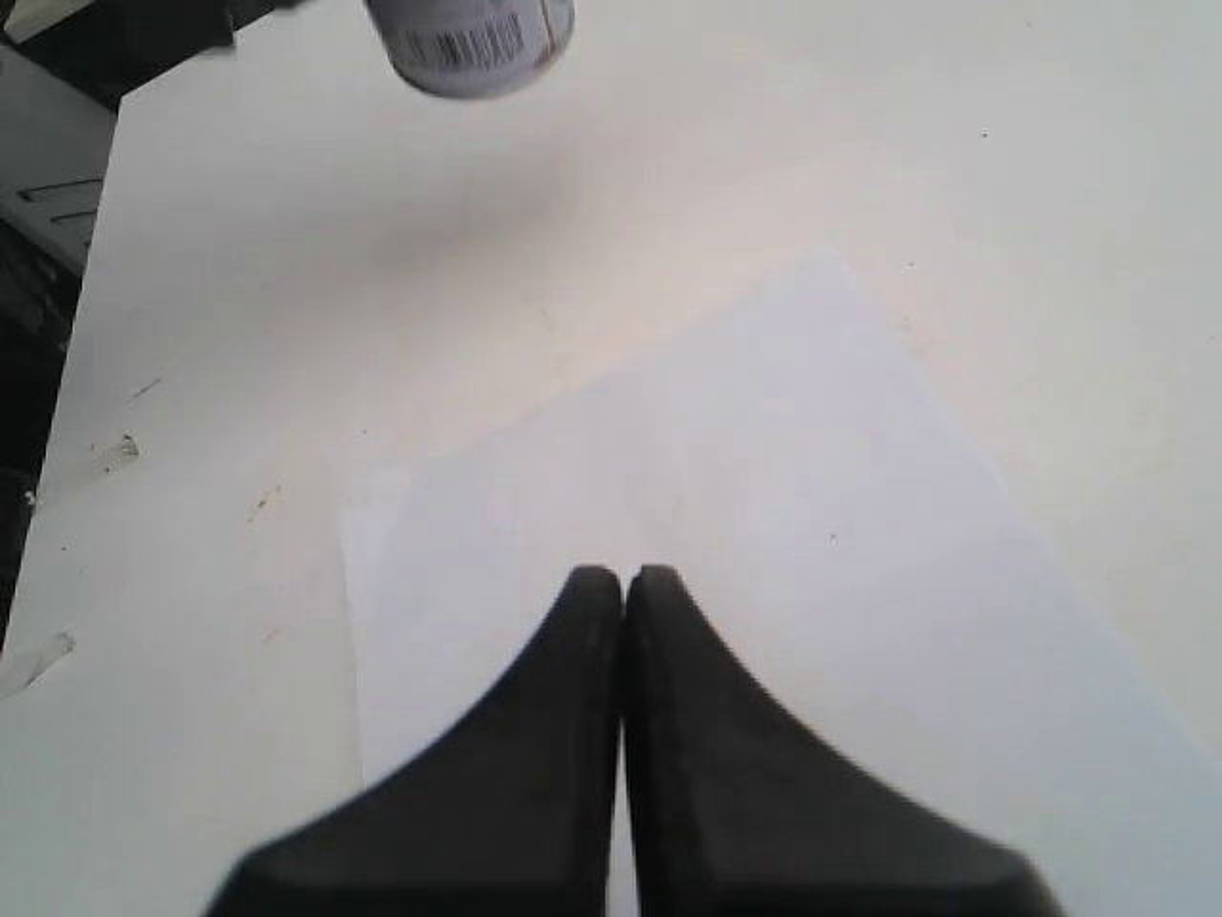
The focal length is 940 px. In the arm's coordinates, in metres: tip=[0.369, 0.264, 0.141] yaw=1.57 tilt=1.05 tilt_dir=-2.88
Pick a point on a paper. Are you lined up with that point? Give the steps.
Paper: pixel (778, 457)
Spot straight below the gripper: (855, 899)
Error right in the image ~ -0.005 m
Error up in the image ~ 0.134 m
Image right, in the arm's axes = (cos(yaw), sin(yaw)) = (cos(1.57), sin(1.57)) = (0.001, 1.000)
Image up, in the arm's axes = (-sin(yaw), cos(yaw)) = (-1.000, 0.001)
Move = error right * image right + error up * image up = -0.005 * (0.001, 1.000) + 0.134 * (-1.000, 0.001) = (-0.134, -0.005) m
Target = tip + move = (0.369, 0.264) + (-0.134, -0.005) = (0.235, 0.259) m
Length of the move = sqrt((-0.134)**2 + (-0.005)**2) = 0.134 m
Lined up (within 0.02 m)? 0.134 >= 0.02, so no
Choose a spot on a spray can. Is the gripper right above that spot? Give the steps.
Spray can: pixel (461, 48)
Spot straight below the gripper: (855, 899)
Error right in the image ~ -0.077 m
Error up in the image ~ 0.258 m
Image right, in the arm's axes = (cos(yaw), sin(yaw)) = (cos(1.57), sin(1.57)) = (0.001, 1.000)
Image up, in the arm's axes = (-sin(yaw), cos(yaw)) = (-1.000, 0.001)
Move = error right * image right + error up * image up = -0.077 * (0.001, 1.000) + 0.258 * (-1.000, 0.001) = (-0.258, -0.077) m
Target = tip + move = (0.369, 0.264) + (-0.258, -0.077) = (0.111, 0.187) m
Length of the move = sqrt((-0.258)**2 + (-0.077)**2) = 0.269 m
Lined up (within 0.02 m)? 0.269 >= 0.02, so no
